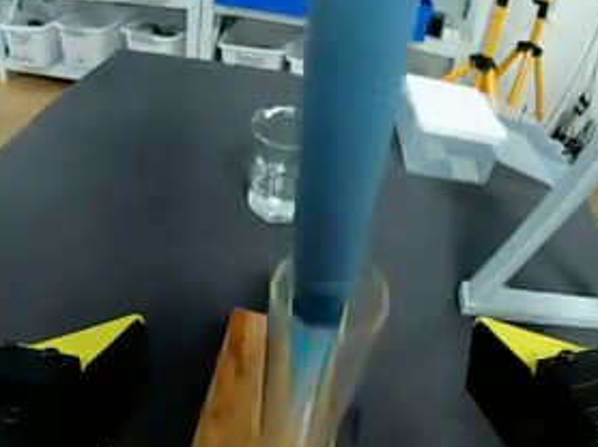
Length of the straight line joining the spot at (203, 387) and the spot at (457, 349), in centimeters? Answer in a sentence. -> The direct distance between the spot at (203, 387) and the spot at (457, 349) works out to 18.2 centimeters.
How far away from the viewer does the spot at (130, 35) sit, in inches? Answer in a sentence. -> Looking through the camera, the spot at (130, 35) is about 72.1 inches away.
